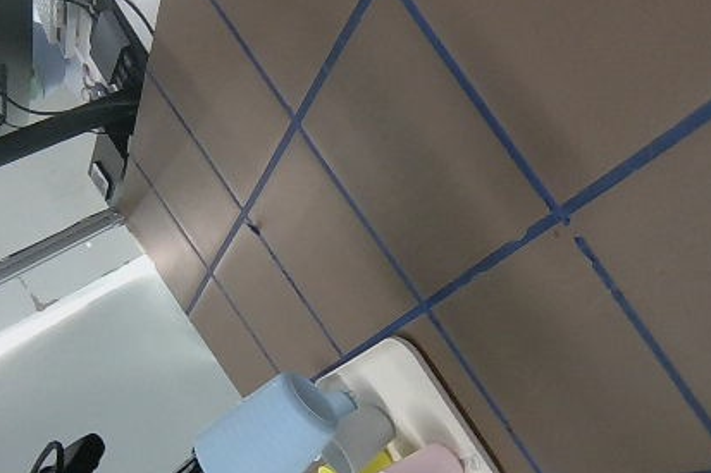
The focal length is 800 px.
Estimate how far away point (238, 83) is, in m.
0.911
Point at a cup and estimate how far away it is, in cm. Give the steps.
Location: (265, 441)
Endpoints: (239, 404), (309, 465)
Size in the image = sqrt((309 - 239)**2 + (465 - 404)**2) = 93 px
Real size ~ 7.5 cm
Depth = focal length * real size / size in the image = 800 * 7.5 / 93 = 64.5 cm
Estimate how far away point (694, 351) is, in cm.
58.4
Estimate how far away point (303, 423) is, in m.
0.625
